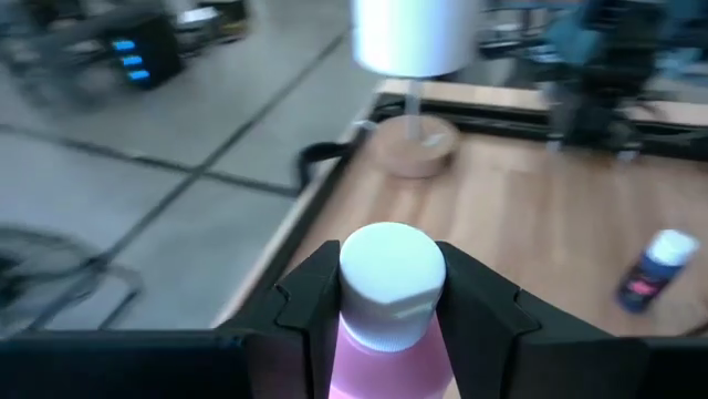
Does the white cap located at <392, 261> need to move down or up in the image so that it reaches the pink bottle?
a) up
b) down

b

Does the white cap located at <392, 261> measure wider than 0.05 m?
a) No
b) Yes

a

